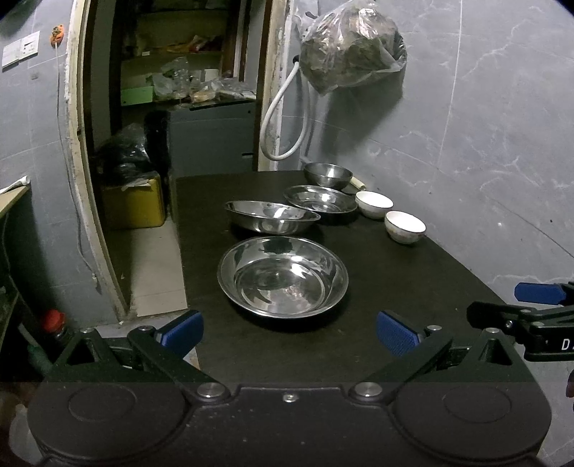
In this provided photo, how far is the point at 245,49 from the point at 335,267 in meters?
1.903

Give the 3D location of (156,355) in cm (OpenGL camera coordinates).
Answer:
(-4.4, -3.6, -7.3)

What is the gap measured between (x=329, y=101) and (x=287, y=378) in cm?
81.9

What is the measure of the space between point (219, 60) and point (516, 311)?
2291 millimetres

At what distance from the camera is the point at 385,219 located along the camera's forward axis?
1.628 feet

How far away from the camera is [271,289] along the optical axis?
13.43 inches

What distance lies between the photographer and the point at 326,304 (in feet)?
1.002

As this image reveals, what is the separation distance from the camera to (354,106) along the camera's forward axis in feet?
2.243

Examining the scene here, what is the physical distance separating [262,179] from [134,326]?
97.0cm

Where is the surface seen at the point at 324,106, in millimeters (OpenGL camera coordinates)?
(110, 468, -818)

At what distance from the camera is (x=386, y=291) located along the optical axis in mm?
370

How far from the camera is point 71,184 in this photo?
27.40 inches

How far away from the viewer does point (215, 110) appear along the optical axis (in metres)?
1.147

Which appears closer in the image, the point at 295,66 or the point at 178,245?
the point at 295,66

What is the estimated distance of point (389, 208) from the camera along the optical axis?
53.8 centimetres

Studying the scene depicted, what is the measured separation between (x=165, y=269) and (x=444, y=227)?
4.722 feet

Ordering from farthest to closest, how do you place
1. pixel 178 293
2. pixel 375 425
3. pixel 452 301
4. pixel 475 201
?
1. pixel 178 293
2. pixel 475 201
3. pixel 452 301
4. pixel 375 425

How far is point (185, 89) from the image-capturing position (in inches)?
66.60

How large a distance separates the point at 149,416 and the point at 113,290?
1241 mm

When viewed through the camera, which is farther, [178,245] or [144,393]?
[178,245]

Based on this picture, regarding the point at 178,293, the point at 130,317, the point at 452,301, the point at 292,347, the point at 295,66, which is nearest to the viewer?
the point at 292,347

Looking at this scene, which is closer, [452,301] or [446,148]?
[452,301]

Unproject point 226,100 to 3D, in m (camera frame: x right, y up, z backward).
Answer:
(-0.340, 0.750, -1.224)
